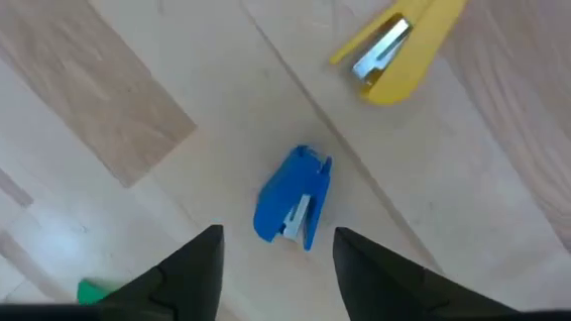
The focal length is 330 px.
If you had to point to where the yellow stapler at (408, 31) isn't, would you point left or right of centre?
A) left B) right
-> A
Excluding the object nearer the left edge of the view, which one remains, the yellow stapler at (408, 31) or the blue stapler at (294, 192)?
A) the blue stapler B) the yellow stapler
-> B
